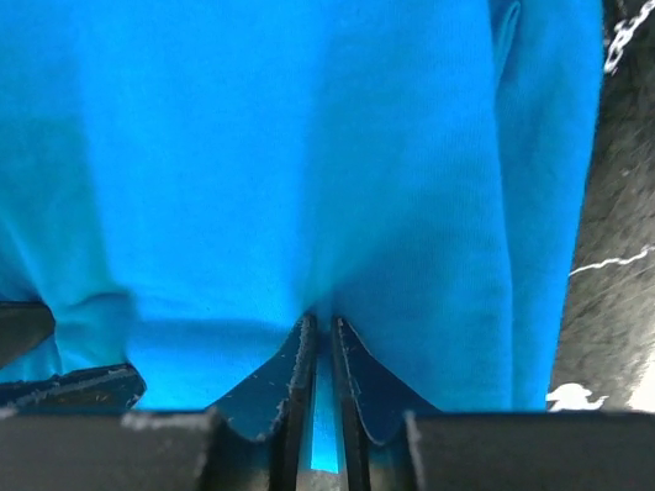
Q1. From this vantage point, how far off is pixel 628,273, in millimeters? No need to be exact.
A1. 122 mm

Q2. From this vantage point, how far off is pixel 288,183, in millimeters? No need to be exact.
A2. 128 mm

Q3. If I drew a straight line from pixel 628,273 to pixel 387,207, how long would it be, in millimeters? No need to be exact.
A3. 64 mm

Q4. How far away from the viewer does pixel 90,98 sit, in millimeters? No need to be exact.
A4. 138 mm

